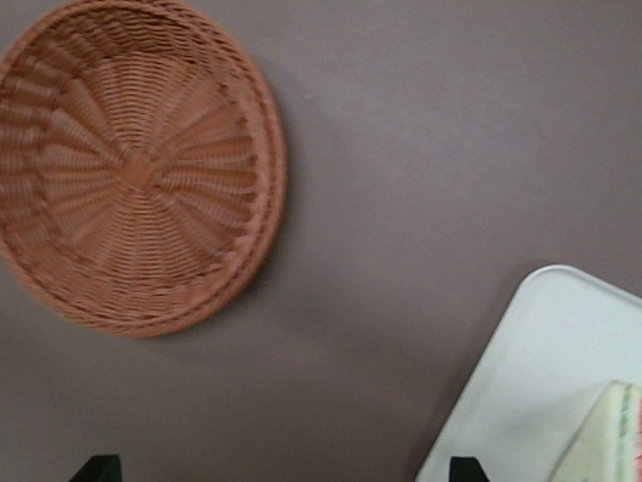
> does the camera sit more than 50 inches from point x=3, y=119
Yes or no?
No
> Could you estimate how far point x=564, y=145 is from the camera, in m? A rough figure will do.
0.48
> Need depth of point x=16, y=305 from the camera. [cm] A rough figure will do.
58
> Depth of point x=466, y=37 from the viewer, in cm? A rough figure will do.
49
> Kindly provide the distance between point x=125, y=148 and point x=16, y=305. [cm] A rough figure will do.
21
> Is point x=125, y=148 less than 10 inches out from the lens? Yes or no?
No
